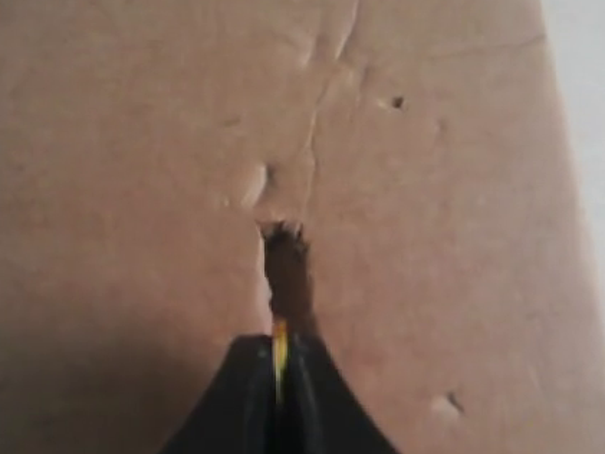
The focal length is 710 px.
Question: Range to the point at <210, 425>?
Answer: Roughly 86 mm

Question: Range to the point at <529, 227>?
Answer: Roughly 162 mm

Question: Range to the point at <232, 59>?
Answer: Roughly 156 mm

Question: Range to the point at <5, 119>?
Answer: Roughly 148 mm

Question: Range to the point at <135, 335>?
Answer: Roughly 148 mm

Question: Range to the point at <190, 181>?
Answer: Roughly 153 mm

